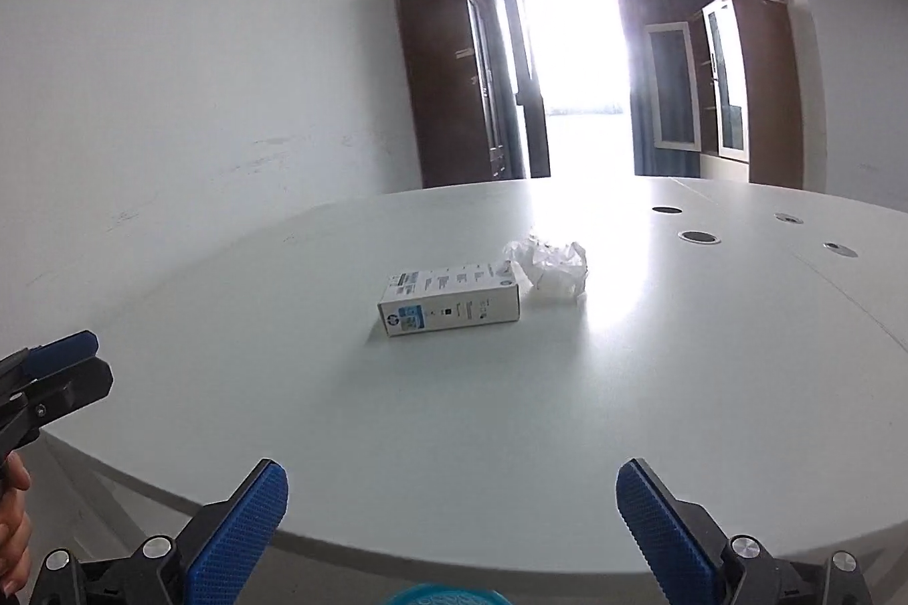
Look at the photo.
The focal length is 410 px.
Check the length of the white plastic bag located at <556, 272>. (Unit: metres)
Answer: 0.072
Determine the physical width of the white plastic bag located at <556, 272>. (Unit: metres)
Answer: 0.046
